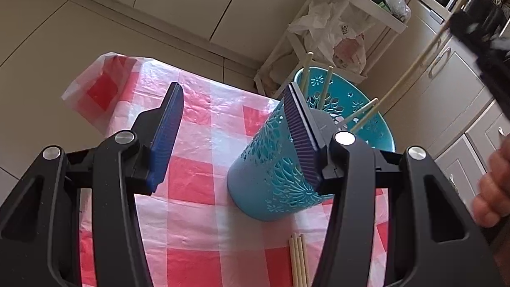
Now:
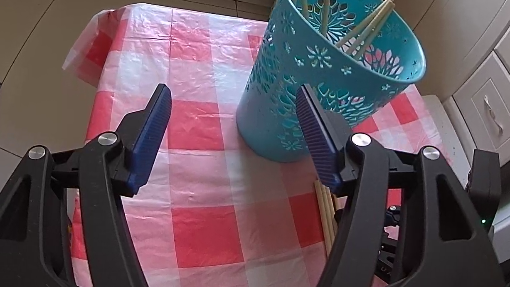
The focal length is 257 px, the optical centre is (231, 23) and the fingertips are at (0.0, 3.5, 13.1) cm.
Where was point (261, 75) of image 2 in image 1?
[262, 152]
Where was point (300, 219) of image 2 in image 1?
[273, 268]
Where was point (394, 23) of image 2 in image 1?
[375, 119]
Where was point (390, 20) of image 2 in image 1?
[373, 118]
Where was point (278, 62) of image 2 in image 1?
[280, 146]
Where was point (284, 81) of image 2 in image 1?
[282, 161]
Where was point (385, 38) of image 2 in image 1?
[365, 130]
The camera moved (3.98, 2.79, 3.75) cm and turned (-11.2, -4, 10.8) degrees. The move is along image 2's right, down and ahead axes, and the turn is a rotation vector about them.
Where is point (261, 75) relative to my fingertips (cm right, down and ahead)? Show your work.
Same point in image 1: (262, 152)
Lens distortion: too large to triangulate
Estimated depth ≈ 20.0 cm
Right of the camera = (x - centre x) · depth / focal length = (261 - 231) · 20.0 / 257 = 2.3 cm
Down from the camera = (y - centre y) · depth / focal length = (75 - 23) · 20.0 / 257 = 4.0 cm
Offset = (right, down, depth) - fingertips = (2.3, 4.0, 20.0) - (0.0, 3.5, 13.1) = (2.3, 0.5, 6.9) cm
Is that point where the fingertips would close? no
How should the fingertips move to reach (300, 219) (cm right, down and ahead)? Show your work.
Same point in image 1: (273, 268)
Lens distortion: too large to triangulate
Estimated depth ≈ 18.5 cm
Right of the camera ≈ 6.5 cm
Down from the camera ≈ 18.7 cm
Offset = (right, down, depth) - fingertips = (6.5, 18.7, 18.5) - (0.0, 3.5, 13.1) = (6.5, 15.2, 5.4) cm
Is that point where the fingertips would close? no
